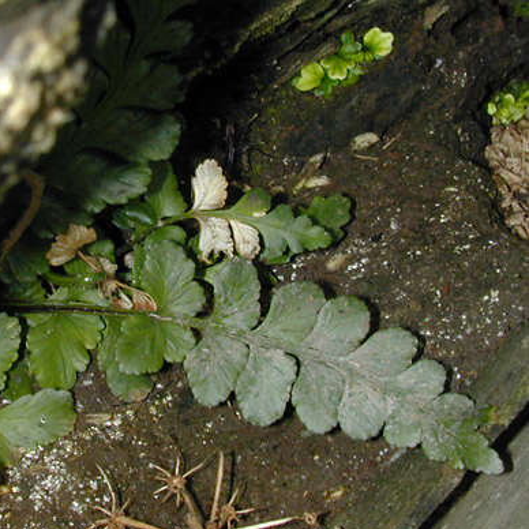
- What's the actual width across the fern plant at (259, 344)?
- 0.040 m
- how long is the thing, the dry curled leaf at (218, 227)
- About 0.020 m.
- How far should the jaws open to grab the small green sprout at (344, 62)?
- 0.010 m
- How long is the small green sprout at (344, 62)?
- Around 0.022 m long.
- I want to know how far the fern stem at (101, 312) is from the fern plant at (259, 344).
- My estimate is 0.030 m.
